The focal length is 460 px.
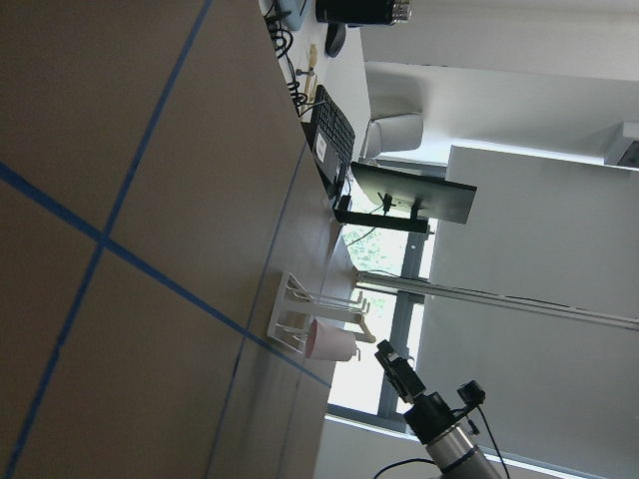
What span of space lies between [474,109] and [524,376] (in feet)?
4.910

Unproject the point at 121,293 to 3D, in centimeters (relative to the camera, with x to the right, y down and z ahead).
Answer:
(-20.5, 5.3, 47.8)

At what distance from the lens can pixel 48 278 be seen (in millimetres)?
388

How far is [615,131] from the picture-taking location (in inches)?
96.63

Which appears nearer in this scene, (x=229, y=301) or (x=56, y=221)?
(x=56, y=221)

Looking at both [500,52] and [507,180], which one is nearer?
[500,52]

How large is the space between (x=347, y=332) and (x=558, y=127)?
221.5 cm

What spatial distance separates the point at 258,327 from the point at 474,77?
2.021 metres

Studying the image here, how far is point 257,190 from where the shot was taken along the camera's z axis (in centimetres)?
75.4

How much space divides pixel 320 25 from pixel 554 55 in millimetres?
1570

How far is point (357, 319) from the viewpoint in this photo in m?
0.861

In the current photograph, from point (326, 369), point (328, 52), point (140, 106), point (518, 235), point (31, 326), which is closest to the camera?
point (31, 326)

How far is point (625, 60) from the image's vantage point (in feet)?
7.044

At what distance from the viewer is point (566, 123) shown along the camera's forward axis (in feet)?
8.181

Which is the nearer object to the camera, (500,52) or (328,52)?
(328,52)

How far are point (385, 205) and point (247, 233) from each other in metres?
0.798

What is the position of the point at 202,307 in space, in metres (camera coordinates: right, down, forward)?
(-0.163, 0.091, 0.643)

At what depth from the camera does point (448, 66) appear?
2337 mm

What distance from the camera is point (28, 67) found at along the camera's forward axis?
1.118 ft

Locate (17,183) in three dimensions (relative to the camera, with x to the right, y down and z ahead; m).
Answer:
(-0.227, -0.044, 0.347)

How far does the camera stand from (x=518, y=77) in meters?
2.283

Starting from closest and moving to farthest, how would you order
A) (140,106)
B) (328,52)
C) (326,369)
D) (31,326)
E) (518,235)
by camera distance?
(31,326) → (140,106) → (328,52) → (326,369) → (518,235)

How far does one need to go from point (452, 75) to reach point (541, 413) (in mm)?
1847
